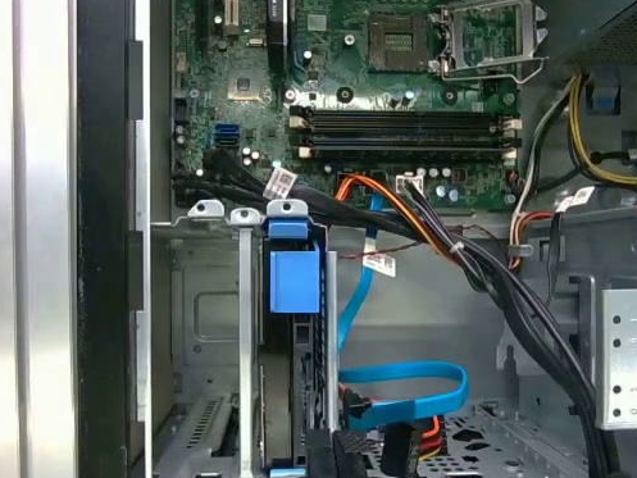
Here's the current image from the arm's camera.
which one closer to camera, pixel (606, 237) or pixel (332, 335)? Format: JSON -> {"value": "pixel (332, 335)"}
Camera-to-pixel (299, 273) range, in centimeters? No need to be exact. Format: JSON -> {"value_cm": 22}
Let me know the depth of pixel (576, 468). Answer in centimeters. No need to be exact. Format: JSON -> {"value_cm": 27}
Guess how far pixel (473, 268) is from the lens. Answer in centimeters. No need to be exact. Format: JSON -> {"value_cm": 30}
How distant is pixel (299, 273) from pixel (473, 268), in centimeters? No need to be exact. Format: JSON -> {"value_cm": 13}
Under 56 centimetres from the camera, pixel (194, 283)? Format: JSON -> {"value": true}
